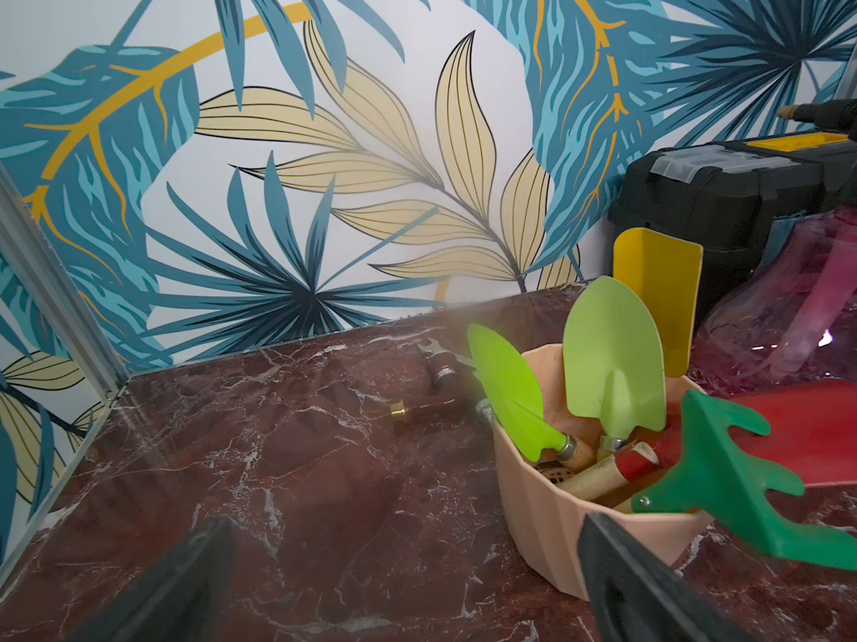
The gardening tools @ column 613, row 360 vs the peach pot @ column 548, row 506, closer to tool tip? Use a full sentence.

Out of the gardening tools @ column 613, row 360 and the peach pot @ column 548, row 506, the TCP is closer to the peach pot.

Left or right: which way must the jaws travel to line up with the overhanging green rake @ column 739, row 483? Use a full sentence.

Relative to the gripper, the overhanging green rake @ column 739, row 483 is on the right.

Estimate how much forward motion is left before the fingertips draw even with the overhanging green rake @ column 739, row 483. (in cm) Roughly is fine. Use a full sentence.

The fingertips would come level with the overhanging green rake @ column 739, row 483 after a forward move of 5cm.

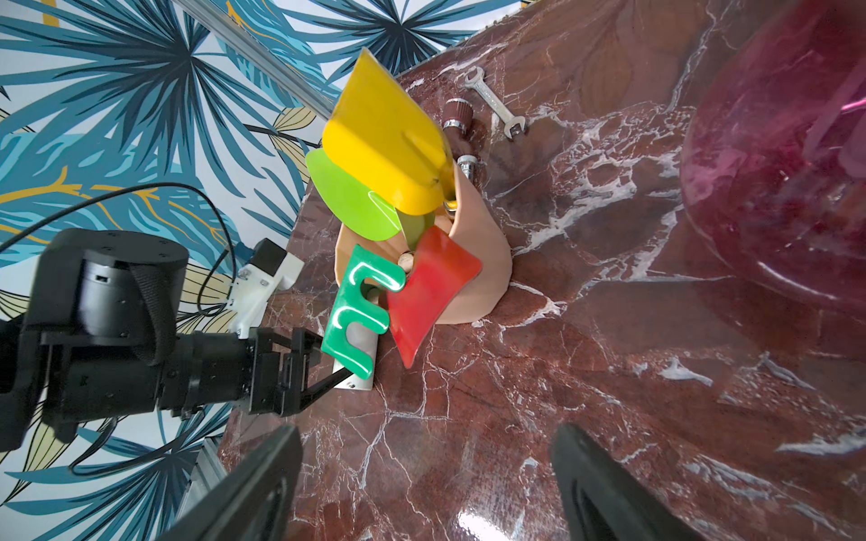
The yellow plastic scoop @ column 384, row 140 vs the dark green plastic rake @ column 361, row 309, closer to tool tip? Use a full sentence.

Out of the yellow plastic scoop @ column 384, row 140 and the dark green plastic rake @ column 361, row 309, the TCP is closer to the dark green plastic rake.

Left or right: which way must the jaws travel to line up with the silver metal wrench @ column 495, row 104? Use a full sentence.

Relative to the gripper, the silver metal wrench @ column 495, row 104 is on the right.

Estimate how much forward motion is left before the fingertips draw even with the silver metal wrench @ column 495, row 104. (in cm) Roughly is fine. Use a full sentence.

The fingertips would come level with the silver metal wrench @ column 495, row 104 after a forward move of 36cm.

